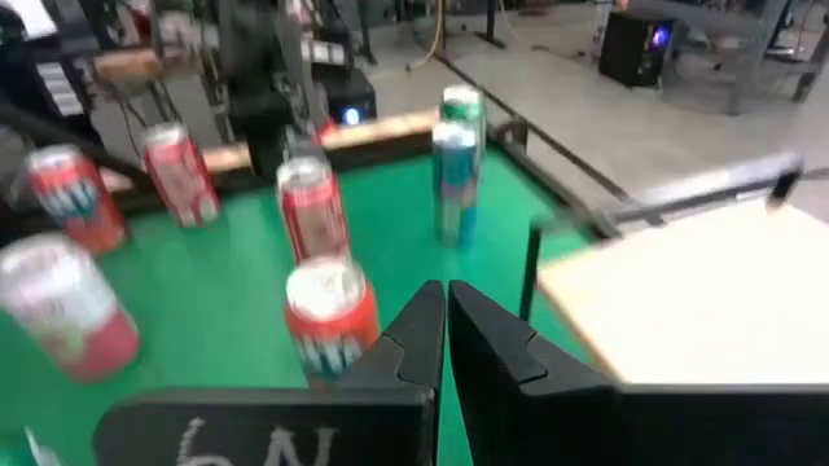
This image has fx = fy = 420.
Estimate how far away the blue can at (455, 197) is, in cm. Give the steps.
Physical span ~ 14.3 cm
Endpoints: (455, 122), (455, 245)
Span in pixels = 245 - 122 = 123 px
Depth = focal length * physical span / span in pixels = 420 * 14.3 / 123 = 48.8 cm
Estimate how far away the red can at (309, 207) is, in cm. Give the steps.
Physical span ~ 5.8 cm
Endpoints: (283, 212), (342, 202)
Span in pixels = sqrt((342 - 283)**2 + (212 - 202)**2) = 60 px
Depth = focal length * physical span / span in pixels = 420 * 5.8 / 60 = 40.6 cm
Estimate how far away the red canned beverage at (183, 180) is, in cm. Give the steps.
Physical span ~ 13.7 cm
Endpoints: (155, 125), (206, 223)
Span in pixels = sqrt((206 - 155)**2 + (223 - 125)**2) = 110 px
Depth = focal length * physical span / span in pixels = 420 * 13.7 / 110 = 52.3 cm
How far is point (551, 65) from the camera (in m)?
3.65
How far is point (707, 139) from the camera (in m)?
2.41
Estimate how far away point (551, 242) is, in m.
0.51
